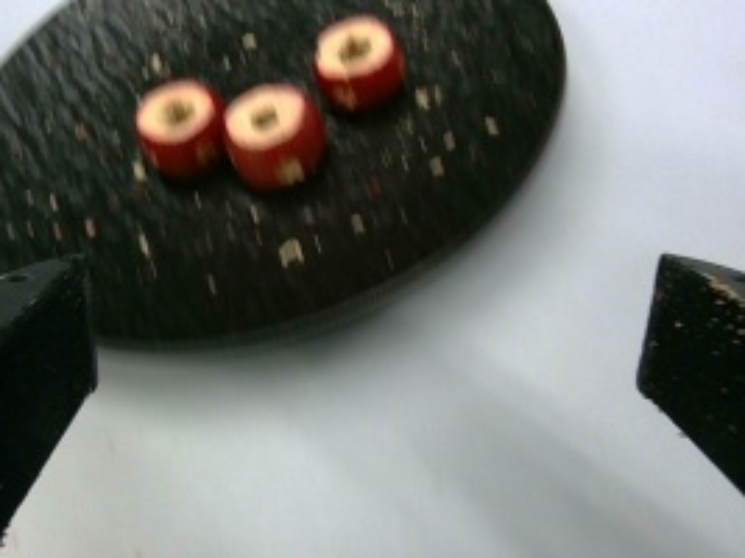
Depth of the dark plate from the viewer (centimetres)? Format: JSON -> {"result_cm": 17.1}
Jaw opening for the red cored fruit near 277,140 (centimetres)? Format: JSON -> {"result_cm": 2.9}
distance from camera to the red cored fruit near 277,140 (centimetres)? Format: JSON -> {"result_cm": 17.4}
